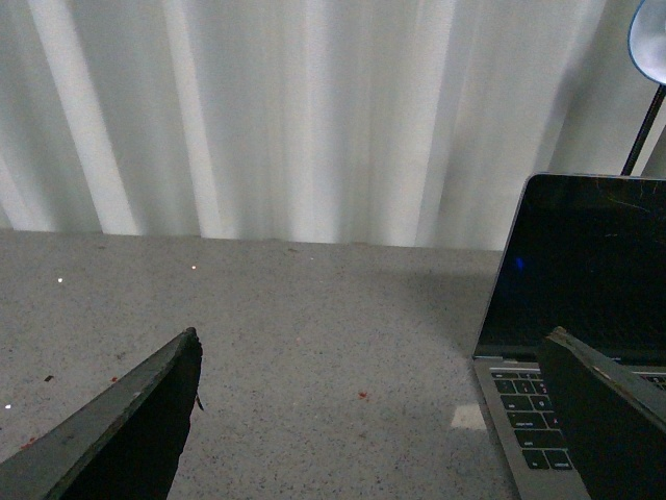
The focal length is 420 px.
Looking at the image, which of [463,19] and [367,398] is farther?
[463,19]

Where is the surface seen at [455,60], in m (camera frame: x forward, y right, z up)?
(0.497, 0.148, 0.235)

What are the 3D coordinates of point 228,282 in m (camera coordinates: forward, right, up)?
(0.544, -0.136, -0.034)

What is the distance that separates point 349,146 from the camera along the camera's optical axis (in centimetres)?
56.7

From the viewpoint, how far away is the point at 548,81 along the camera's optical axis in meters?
0.507

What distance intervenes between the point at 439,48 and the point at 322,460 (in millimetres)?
455

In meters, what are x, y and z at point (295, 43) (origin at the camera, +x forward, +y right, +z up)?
(0.491, -0.044, 0.253)

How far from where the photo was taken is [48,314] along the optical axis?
47.6 centimetres

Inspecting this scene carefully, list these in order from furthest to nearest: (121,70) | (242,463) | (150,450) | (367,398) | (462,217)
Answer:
1. (462,217)
2. (121,70)
3. (367,398)
4. (242,463)
5. (150,450)

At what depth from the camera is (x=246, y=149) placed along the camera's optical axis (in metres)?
0.579

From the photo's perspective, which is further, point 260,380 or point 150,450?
point 260,380

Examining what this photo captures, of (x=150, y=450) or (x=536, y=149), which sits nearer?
(x=150, y=450)

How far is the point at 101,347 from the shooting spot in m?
0.434

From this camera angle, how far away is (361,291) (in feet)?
1.771

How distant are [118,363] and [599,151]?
0.650 meters

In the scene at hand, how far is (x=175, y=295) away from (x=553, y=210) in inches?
16.71

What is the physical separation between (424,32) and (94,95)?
1.368 feet

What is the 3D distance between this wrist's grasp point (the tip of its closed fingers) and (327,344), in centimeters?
36.0

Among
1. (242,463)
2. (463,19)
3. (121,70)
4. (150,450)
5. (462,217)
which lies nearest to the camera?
(150,450)

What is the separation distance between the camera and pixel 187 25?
0.477 meters

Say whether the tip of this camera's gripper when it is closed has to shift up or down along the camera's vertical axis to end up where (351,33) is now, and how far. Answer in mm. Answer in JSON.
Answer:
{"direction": "up", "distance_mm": 285}

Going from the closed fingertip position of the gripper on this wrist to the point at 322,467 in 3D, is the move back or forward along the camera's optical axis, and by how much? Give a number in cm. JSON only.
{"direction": "forward", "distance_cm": 23.0}

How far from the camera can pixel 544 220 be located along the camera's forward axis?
34.6 centimetres

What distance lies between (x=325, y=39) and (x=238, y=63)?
114 mm

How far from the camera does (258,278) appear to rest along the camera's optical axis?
0.553 m

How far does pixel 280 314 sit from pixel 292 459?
187mm

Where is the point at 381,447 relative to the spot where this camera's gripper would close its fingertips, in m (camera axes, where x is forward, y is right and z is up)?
(0.247, 0.033, -0.140)
